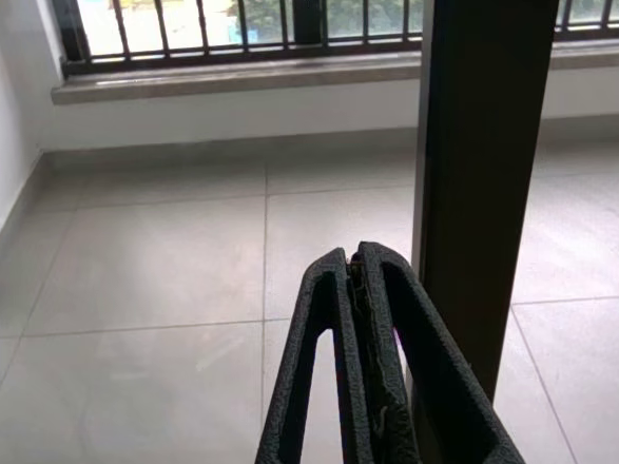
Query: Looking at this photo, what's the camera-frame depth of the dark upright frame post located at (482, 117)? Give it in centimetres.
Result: 53.3 cm.
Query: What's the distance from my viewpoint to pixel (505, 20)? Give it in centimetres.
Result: 48.9 cm.
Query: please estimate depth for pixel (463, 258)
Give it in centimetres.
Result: 62.0 cm.
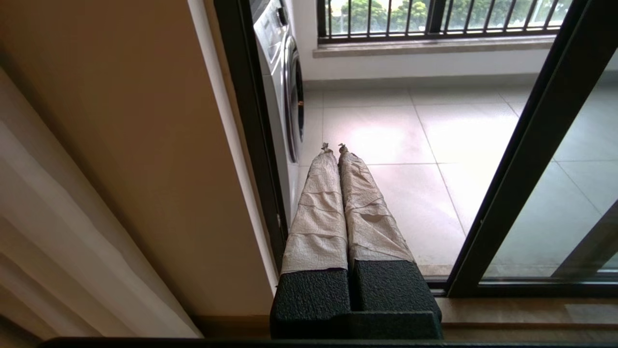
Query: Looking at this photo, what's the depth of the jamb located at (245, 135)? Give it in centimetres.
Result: 62.4 cm.
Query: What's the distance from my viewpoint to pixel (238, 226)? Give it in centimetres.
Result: 68.5 cm.
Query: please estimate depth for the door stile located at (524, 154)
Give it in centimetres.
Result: 67.4 cm.
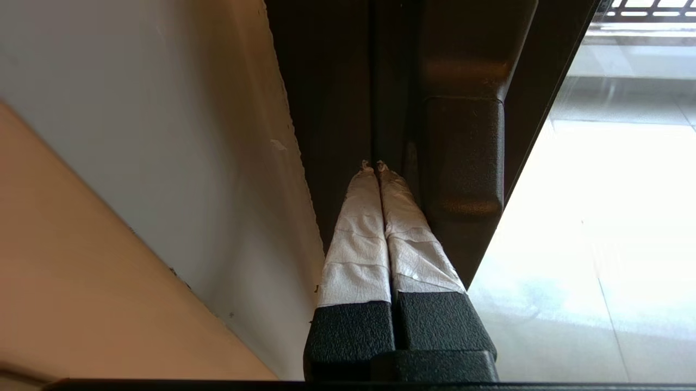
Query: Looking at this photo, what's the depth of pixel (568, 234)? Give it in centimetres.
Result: 131.9 cm.
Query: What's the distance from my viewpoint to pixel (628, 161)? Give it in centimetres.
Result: 148.3 cm.
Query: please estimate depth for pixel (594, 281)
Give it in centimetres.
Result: 120.8 cm.
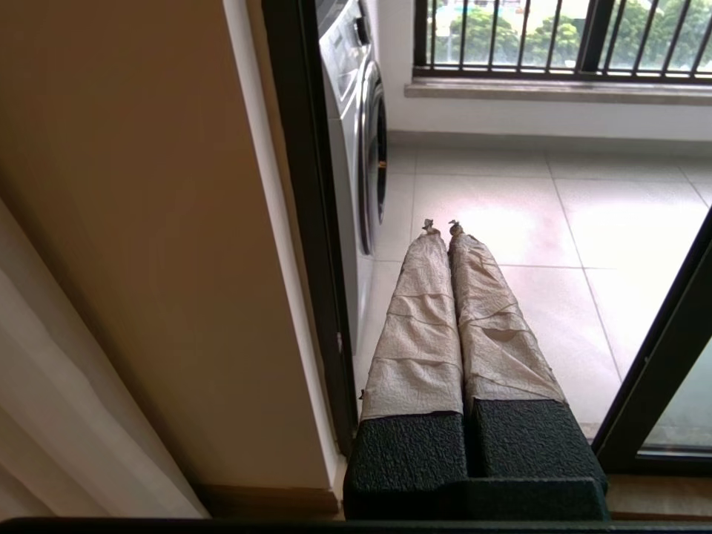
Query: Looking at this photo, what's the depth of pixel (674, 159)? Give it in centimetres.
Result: 204.6 cm.
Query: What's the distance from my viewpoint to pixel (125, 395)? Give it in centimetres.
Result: 72.9 cm.
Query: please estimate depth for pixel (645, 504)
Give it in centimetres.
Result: 101.6 cm.
